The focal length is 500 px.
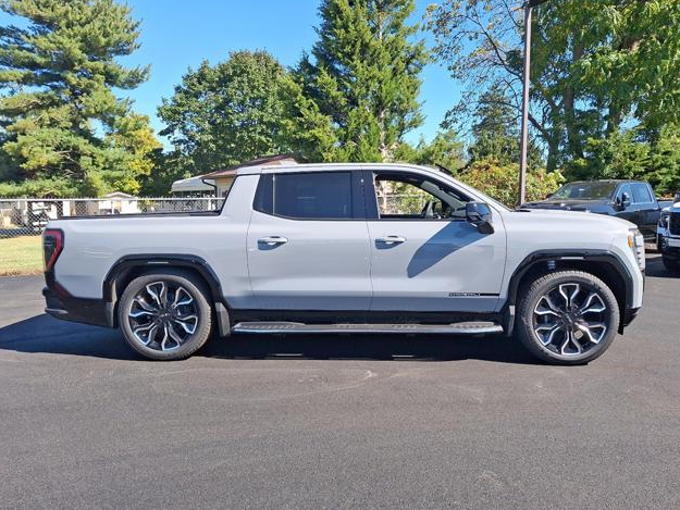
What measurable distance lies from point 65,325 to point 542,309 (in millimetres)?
5569

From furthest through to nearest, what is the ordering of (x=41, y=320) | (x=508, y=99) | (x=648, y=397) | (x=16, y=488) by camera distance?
(x=508, y=99) → (x=41, y=320) → (x=648, y=397) → (x=16, y=488)

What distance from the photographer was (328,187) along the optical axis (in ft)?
15.6

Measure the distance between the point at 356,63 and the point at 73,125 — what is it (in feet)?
52.1

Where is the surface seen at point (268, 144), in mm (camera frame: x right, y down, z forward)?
(-6313, -9758, 44084)

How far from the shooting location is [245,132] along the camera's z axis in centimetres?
4470

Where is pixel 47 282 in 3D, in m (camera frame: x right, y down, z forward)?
(-2.82, 0.26, 4.81)

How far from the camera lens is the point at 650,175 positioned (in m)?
17.8

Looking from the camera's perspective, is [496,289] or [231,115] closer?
[496,289]

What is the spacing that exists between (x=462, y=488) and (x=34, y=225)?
21.1 metres

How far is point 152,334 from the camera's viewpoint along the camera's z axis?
4.77 meters

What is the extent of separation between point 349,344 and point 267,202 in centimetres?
172

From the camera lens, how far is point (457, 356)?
4870mm

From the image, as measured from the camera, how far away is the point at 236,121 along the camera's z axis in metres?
45.0

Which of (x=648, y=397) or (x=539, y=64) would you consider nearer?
(x=648, y=397)

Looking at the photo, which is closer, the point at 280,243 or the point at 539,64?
the point at 280,243

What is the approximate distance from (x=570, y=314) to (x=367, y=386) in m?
1.99

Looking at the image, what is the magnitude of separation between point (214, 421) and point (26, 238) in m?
17.9

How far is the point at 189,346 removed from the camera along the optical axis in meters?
4.74

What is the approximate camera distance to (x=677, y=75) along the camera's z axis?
15.1 m

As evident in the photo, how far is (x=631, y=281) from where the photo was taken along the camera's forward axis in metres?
4.47

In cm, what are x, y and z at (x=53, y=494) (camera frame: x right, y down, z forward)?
(-153, 128, 268)

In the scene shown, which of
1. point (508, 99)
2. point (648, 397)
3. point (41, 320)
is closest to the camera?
point (648, 397)
